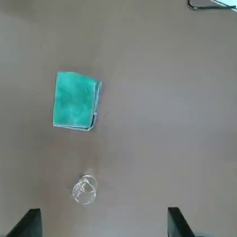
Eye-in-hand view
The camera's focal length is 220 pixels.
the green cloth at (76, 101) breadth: 12.0 cm
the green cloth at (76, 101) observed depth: 57.4 cm
